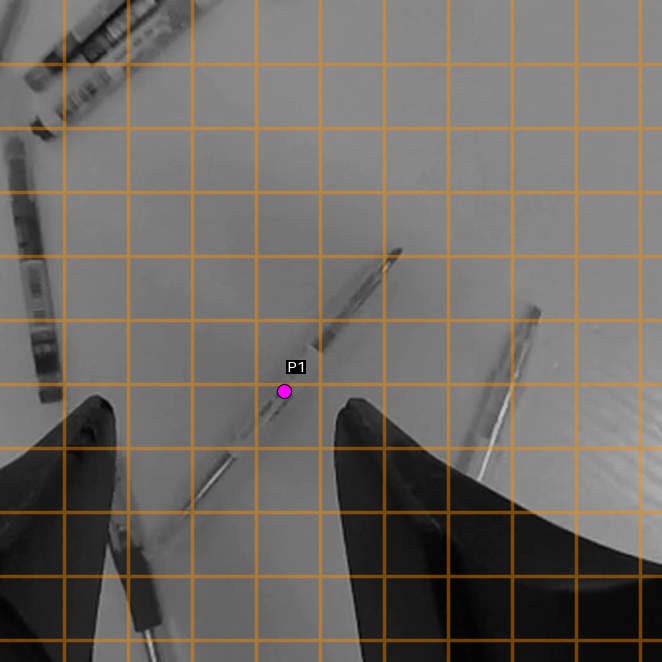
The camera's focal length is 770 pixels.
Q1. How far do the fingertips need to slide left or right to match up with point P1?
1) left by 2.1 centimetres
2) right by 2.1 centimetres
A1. 2

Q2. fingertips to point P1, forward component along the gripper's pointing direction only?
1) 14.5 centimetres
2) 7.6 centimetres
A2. 2

